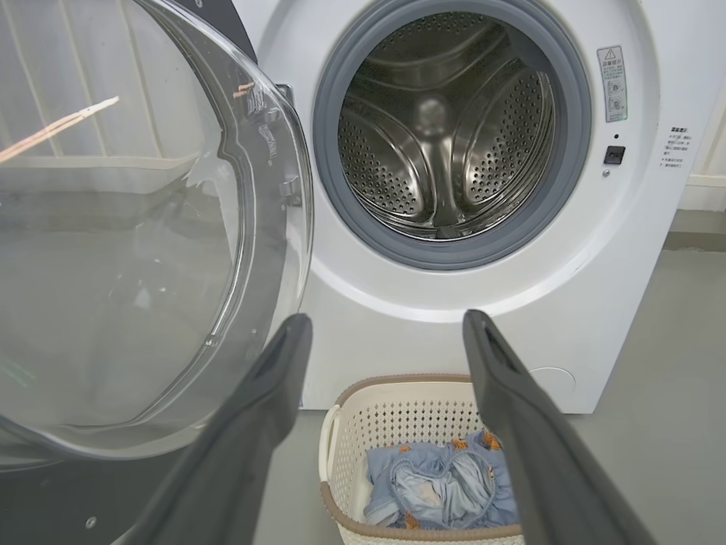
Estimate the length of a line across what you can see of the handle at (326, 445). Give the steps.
True size ≈ 8.5 cm
Endpoints: (321, 481), (332, 408)
Size in pixels = √((332 − 321)² + (481 − 408)²) = 74 px
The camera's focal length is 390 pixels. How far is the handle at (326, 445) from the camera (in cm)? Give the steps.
Distance = focal length × true size / size in pixels = 390 × 8.5 / 74 = 44.8 cm
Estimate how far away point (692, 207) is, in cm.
139.1
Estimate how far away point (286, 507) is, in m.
0.51
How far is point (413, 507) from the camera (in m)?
0.45
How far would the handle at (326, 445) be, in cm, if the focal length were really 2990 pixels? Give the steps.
Distance = focal length × true size / size in pixels = 2990 × 8.5 / 74 = 343.4 cm
